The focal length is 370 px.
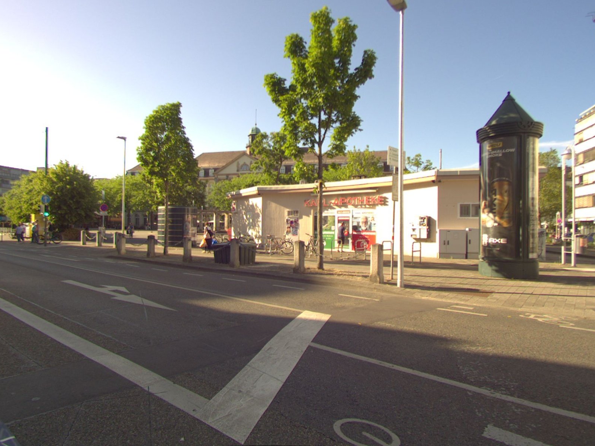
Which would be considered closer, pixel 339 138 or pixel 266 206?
pixel 339 138

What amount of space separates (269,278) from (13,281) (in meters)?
6.40

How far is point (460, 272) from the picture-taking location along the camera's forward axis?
37.7ft

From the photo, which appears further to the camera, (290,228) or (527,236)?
(290,228)

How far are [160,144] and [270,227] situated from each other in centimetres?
986

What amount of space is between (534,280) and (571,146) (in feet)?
26.4

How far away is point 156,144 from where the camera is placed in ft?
55.5

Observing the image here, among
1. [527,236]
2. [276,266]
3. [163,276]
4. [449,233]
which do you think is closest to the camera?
[163,276]

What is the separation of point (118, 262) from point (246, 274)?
6.65 meters

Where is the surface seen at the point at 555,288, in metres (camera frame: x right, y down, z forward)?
(5.99, 1.49, 9.11)

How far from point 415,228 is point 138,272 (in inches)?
516

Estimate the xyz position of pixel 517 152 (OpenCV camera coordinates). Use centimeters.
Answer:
(621, -195, 1100)

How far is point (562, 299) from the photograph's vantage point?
800 centimetres

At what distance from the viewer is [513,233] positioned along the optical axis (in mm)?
11001

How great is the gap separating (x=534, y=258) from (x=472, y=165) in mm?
7359

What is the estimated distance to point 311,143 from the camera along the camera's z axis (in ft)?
38.7

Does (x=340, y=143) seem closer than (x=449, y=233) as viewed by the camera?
Yes

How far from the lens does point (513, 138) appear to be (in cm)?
1107

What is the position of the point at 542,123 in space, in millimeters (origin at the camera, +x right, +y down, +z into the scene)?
(6938, -2741, 11070)

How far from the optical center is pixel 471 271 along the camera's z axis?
38.9 feet

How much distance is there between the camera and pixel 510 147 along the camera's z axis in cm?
1101

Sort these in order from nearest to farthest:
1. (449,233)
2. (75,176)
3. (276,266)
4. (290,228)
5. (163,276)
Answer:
(163,276) → (276,266) → (449,233) → (290,228) → (75,176)

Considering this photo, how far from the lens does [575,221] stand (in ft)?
48.7
